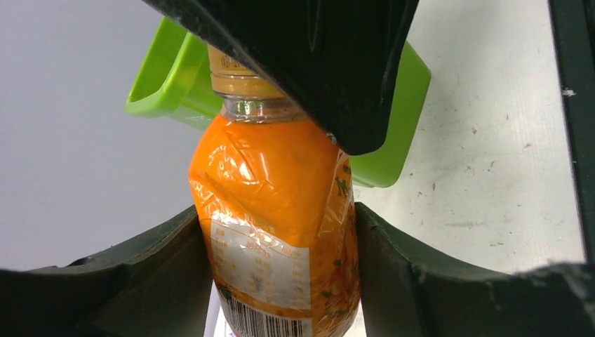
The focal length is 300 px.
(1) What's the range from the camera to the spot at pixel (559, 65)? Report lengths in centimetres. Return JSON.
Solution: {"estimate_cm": 38.2}
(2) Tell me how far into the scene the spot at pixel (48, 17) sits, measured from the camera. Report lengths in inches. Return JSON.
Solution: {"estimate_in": 24.5}
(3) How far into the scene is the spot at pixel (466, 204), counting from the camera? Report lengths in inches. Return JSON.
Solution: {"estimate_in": 16.1}
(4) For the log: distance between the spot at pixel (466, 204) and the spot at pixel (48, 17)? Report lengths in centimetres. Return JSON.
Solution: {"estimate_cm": 85.6}
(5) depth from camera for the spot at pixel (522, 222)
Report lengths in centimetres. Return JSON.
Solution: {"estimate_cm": 35.4}
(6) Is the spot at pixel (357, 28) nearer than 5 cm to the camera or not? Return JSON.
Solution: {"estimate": false}
